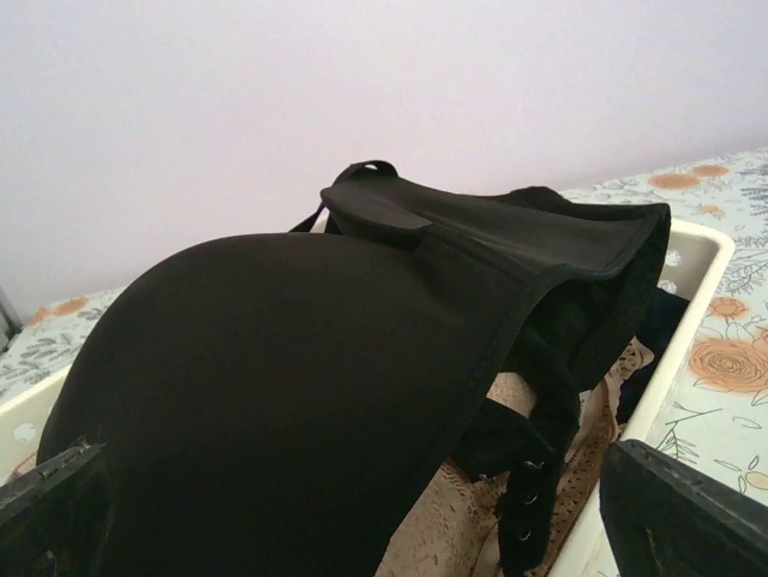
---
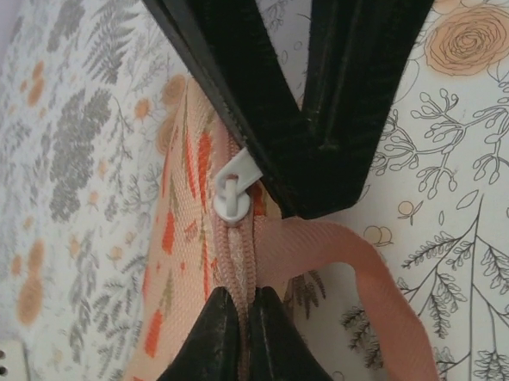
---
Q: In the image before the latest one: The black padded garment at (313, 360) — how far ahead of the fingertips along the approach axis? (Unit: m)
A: approximately 0.042 m
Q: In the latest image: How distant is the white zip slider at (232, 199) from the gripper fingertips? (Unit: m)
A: approximately 0.030 m
